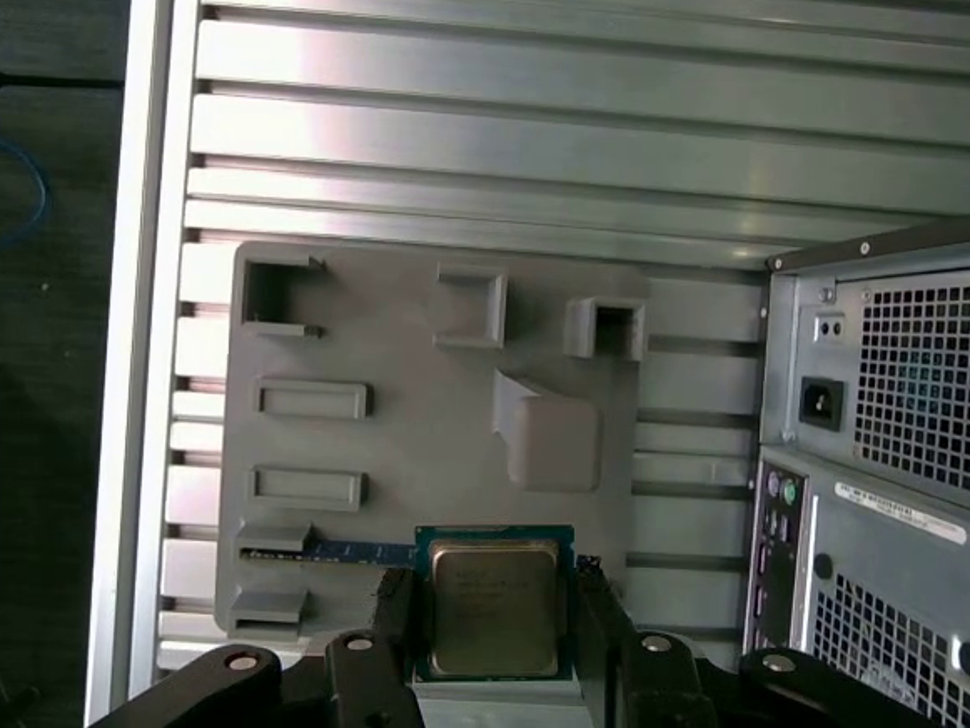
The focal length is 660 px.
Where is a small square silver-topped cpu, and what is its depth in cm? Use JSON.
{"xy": [498, 603], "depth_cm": 15.2}
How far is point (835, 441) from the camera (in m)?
0.308
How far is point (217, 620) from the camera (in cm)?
34.6
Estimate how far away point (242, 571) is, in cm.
34.6
